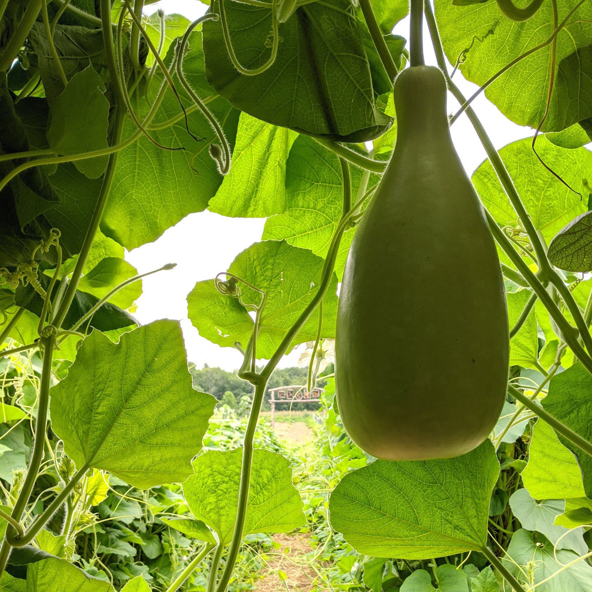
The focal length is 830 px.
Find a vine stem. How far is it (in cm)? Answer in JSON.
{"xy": [47, 511], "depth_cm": 78.4}
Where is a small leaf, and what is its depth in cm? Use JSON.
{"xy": [416, 506], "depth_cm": 97.1}
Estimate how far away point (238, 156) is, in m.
1.17
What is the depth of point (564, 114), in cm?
85.6
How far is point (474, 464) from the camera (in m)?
0.96
